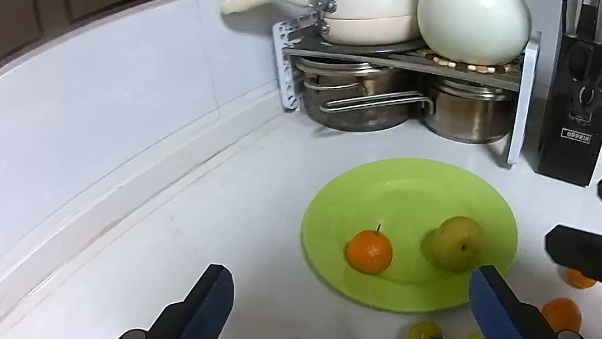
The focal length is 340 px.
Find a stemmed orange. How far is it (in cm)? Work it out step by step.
Position in the image: (368, 252)
Endpoints: (349, 241), (391, 262)
Apparent size = √((391 − 349)² + (262 − 241)²) = 47 px
Physical size ≈ 4.2 cm
Depth = focal length × physical size ÷ apparent size = 340 × 4.2 ÷ 47 = 30.4 cm
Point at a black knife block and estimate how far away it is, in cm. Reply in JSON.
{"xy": [582, 109], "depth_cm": 35.4}
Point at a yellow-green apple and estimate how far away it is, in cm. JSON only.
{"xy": [456, 243], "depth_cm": 28.4}
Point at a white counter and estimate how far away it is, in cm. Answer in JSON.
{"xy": [103, 277], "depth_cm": 31.0}
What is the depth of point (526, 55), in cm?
33.6
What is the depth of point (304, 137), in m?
0.540
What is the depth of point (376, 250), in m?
0.294
